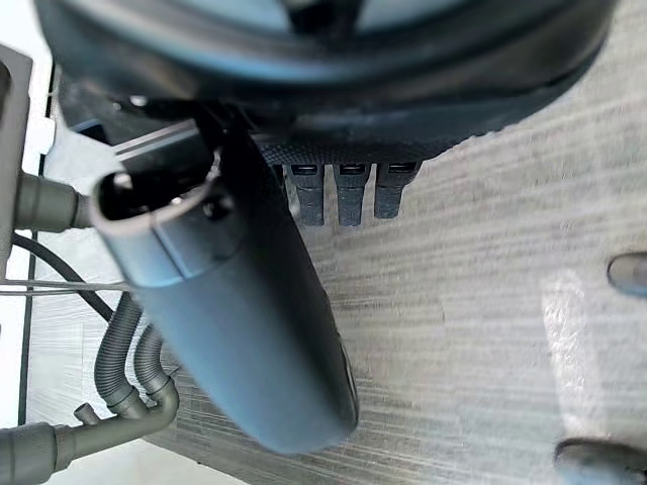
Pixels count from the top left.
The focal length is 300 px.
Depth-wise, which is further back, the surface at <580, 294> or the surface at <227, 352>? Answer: surface at <580, 294>
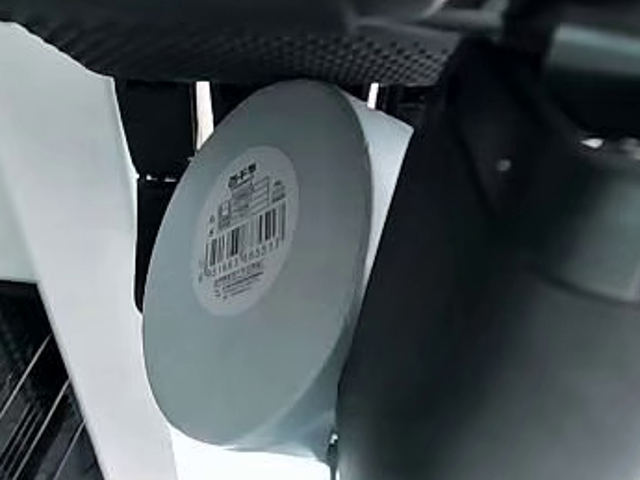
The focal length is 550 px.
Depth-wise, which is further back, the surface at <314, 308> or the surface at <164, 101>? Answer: surface at <164, 101>
